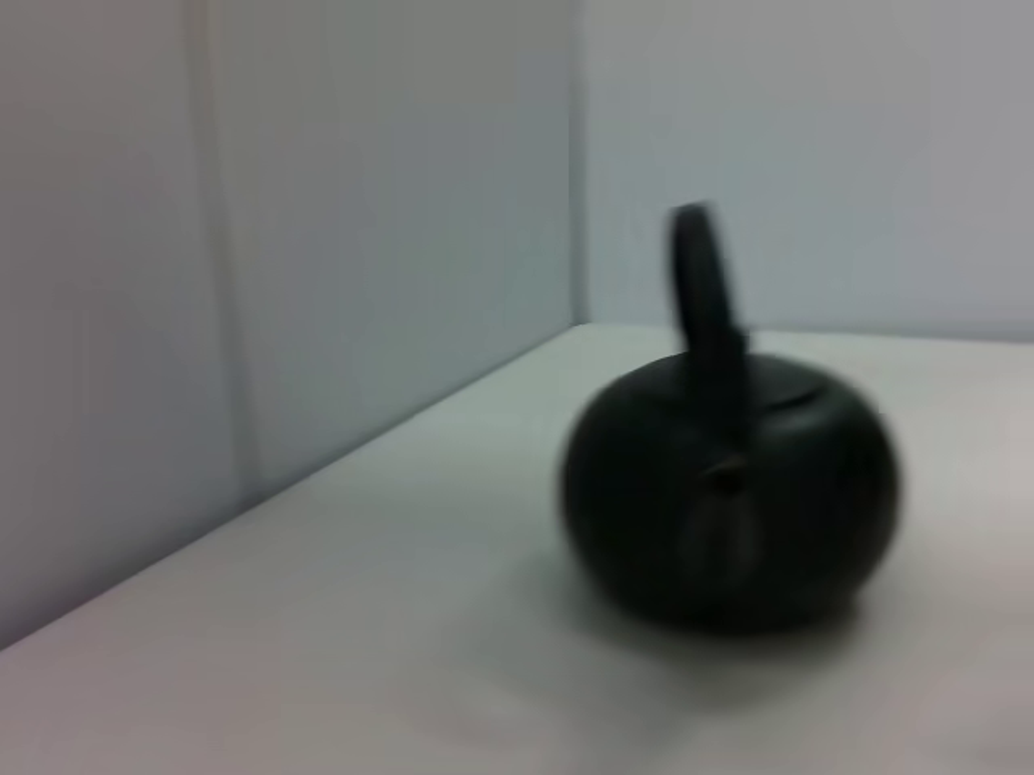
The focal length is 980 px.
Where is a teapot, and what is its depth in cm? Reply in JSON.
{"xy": [729, 509], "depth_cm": 30.2}
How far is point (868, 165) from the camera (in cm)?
72.3
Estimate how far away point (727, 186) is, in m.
0.773
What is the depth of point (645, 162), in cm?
79.5
